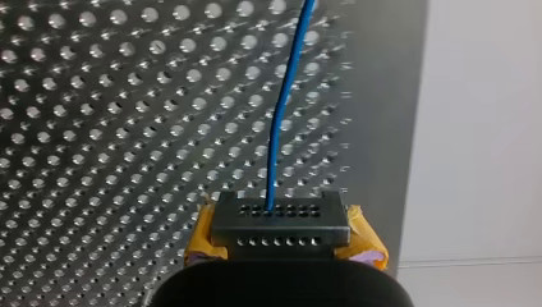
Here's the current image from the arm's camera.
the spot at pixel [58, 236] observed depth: 13.2in
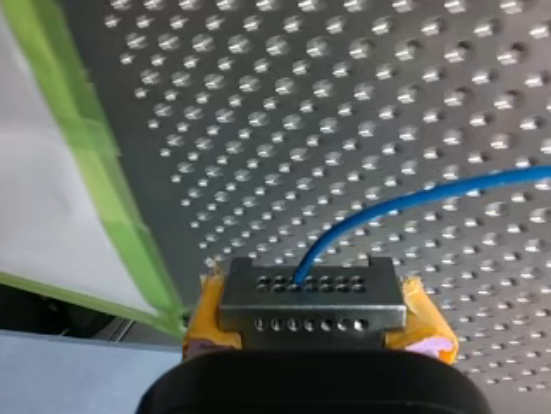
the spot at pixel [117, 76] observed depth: 11.6in
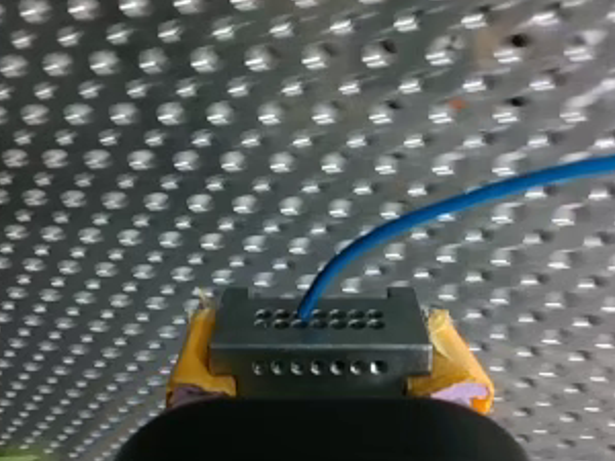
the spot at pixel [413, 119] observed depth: 8.2in
